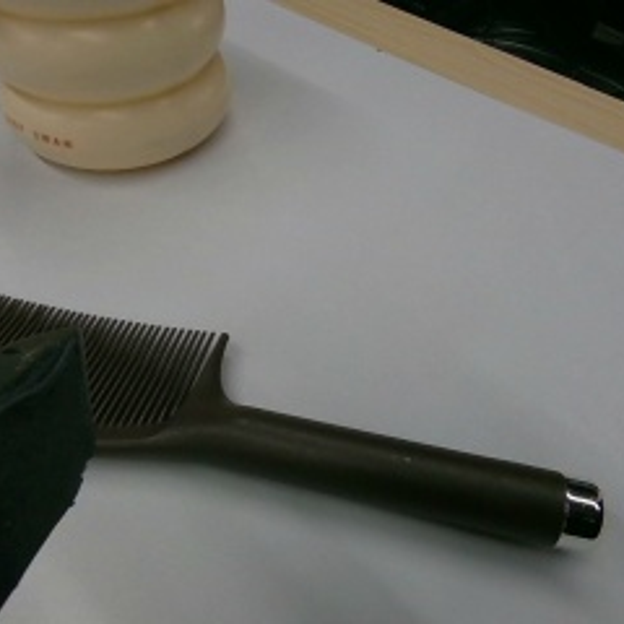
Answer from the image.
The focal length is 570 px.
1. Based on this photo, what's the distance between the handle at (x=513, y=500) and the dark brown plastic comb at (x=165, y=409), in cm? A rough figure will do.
~10 cm
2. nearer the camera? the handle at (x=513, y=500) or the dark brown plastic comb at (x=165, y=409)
The handle
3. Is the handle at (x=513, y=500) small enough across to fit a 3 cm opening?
Yes
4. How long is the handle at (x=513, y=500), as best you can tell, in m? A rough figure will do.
~0.11 m
